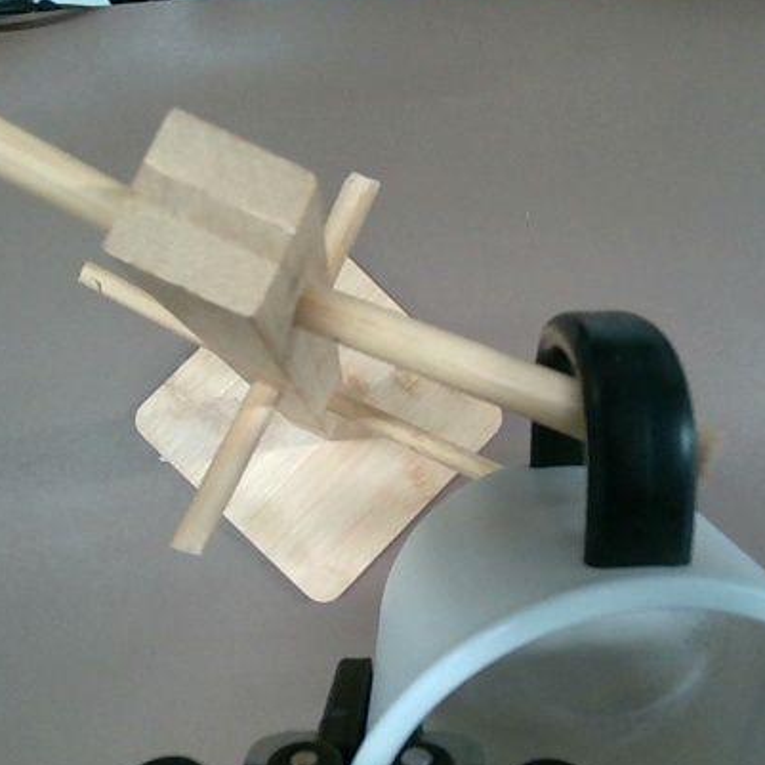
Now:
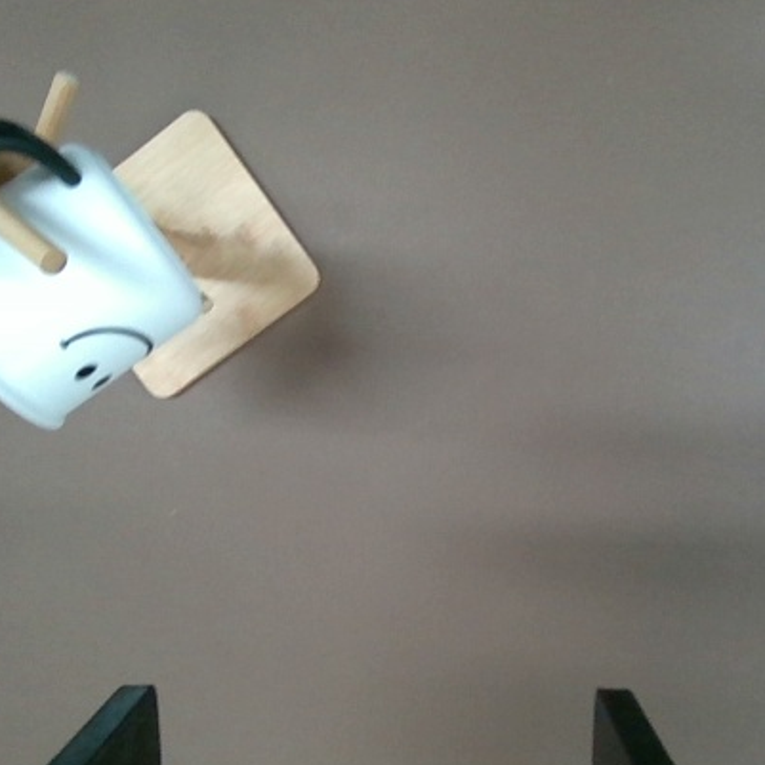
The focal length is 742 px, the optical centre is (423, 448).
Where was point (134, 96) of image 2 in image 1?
hidden
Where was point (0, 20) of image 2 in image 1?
hidden
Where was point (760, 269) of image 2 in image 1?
out of view
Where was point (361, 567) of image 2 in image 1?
out of view
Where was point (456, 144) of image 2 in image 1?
[626, 235]
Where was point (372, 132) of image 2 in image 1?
[528, 235]
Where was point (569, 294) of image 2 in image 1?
out of view
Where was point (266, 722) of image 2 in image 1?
out of view
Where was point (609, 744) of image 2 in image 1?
on the gripper
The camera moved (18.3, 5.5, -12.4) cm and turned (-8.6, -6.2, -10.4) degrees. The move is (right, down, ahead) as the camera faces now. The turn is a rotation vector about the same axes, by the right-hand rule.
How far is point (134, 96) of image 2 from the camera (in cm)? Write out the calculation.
Match in image 1: hidden, so can't triangulate
Depth ≈ 55.9 cm
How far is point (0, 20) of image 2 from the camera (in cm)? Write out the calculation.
Match in image 1: hidden, so can't triangulate
Depth ≈ 55.7 cm
